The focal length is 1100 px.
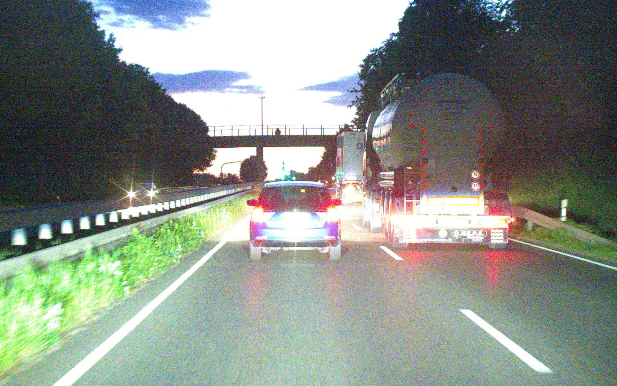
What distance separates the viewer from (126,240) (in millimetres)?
17007

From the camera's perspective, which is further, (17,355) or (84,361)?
(84,361)

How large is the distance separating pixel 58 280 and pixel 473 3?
181 ft

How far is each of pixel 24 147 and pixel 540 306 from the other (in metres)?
60.6

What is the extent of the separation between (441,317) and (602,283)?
4861mm

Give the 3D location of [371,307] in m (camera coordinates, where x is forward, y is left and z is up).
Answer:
(12.93, -0.76, -1.38)

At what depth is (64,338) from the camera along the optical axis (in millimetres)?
9534

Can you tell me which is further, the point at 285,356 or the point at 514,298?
the point at 514,298

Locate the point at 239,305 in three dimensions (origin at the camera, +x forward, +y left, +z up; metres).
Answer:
(13.11, 0.80, -1.38)

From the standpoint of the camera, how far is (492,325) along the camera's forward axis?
11.4 m

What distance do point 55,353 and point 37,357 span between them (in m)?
0.25

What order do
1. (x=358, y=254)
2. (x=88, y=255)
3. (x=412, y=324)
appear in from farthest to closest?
(x=358, y=254) > (x=88, y=255) > (x=412, y=324)

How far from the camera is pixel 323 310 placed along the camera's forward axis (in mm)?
12626

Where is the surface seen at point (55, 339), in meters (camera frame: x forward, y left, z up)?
(9.56, 2.18, -1.29)

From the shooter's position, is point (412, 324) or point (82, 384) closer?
point (82, 384)

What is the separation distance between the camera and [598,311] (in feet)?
41.8

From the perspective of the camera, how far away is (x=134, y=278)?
45.9 feet

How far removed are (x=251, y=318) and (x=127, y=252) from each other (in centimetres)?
436

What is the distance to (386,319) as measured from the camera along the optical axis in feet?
39.5

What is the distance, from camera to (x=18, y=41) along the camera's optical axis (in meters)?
53.2

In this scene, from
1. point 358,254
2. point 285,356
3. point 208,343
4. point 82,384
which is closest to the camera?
point 82,384

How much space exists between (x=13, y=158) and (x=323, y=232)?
5040 centimetres

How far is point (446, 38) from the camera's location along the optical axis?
59.8 m
